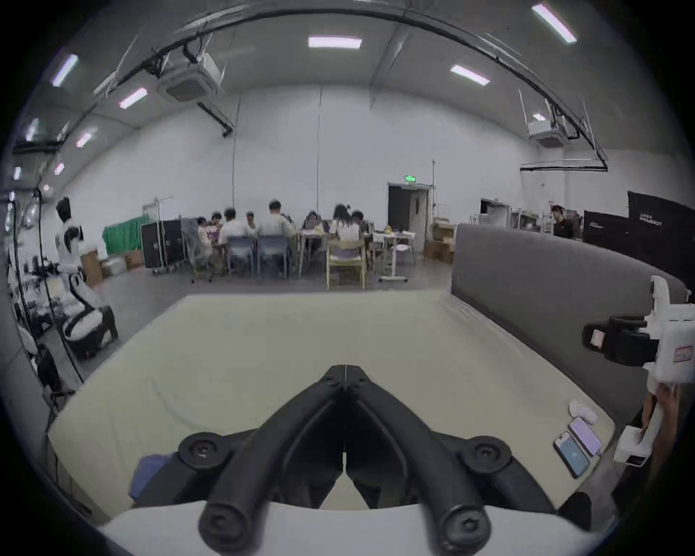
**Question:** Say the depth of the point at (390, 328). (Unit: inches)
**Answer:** 37

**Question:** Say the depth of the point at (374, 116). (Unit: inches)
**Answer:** 198

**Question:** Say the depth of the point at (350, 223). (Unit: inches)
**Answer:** 114

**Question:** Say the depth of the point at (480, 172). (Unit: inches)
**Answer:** 233

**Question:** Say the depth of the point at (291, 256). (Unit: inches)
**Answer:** 142

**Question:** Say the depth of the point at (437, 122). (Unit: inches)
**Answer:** 206

